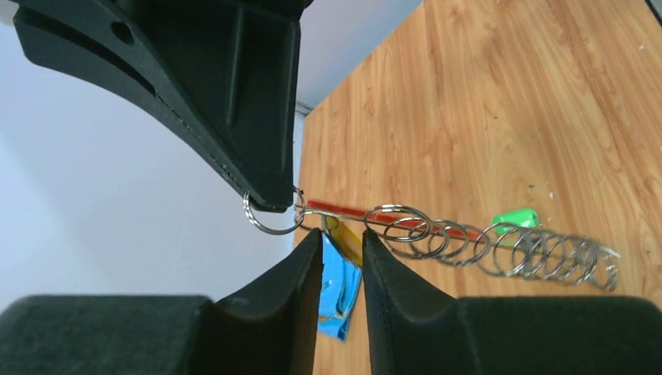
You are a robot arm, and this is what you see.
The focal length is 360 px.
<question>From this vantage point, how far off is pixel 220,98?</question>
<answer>14 centimetres</answer>
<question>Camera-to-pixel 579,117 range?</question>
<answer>37 centimetres</answer>
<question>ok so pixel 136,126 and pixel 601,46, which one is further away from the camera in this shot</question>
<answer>pixel 136,126</answer>
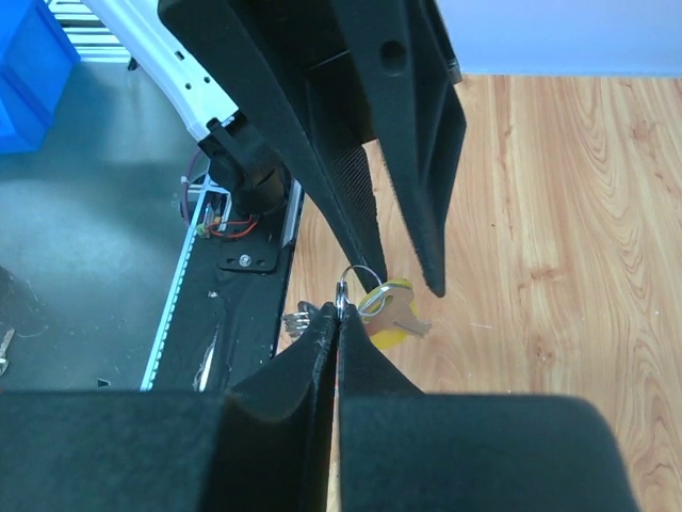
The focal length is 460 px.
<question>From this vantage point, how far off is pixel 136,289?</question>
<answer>53 centimetres</answer>
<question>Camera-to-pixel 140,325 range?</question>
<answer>51 centimetres</answer>
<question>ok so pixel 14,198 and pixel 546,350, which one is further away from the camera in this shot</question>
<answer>pixel 14,198</answer>
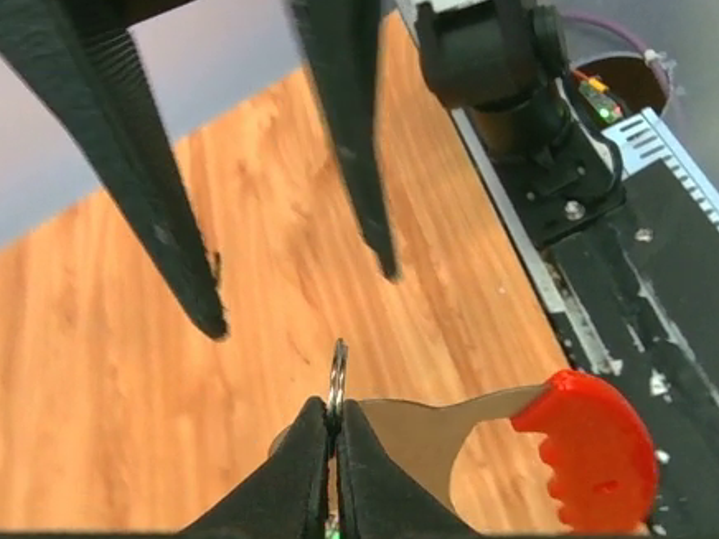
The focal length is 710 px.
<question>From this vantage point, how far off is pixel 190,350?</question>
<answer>61 centimetres</answer>
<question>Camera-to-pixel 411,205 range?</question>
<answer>59 centimetres</answer>
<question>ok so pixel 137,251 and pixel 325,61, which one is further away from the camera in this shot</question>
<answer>pixel 137,251</answer>
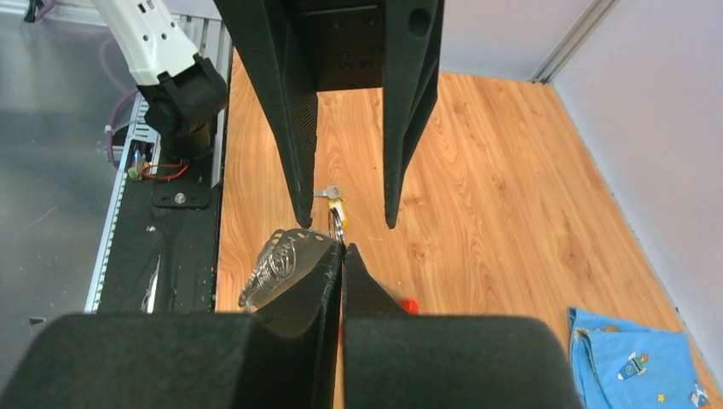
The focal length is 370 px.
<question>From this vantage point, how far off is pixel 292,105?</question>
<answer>15 centimetres</answer>
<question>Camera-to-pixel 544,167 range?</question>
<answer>70 centimetres</answer>
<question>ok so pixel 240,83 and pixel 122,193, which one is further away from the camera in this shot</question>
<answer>pixel 240,83</answer>
